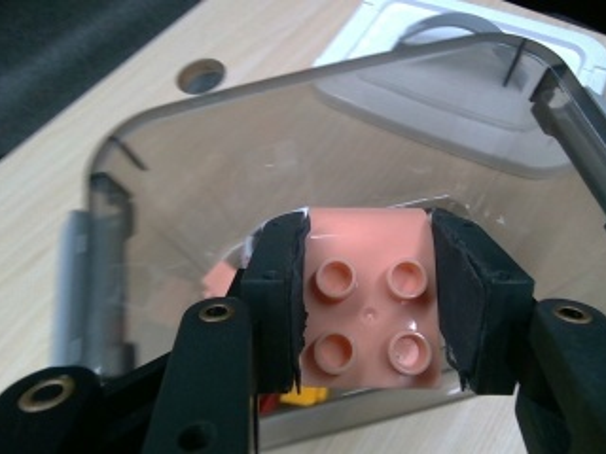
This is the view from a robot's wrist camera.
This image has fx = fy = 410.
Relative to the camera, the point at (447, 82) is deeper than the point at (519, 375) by 15 cm.
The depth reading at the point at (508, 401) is 24 cm.
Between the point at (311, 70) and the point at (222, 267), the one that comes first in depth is the point at (311, 70).
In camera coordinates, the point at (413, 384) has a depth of 10 cm.
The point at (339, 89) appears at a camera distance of 22 cm.
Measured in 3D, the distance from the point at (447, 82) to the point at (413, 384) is 19 cm.
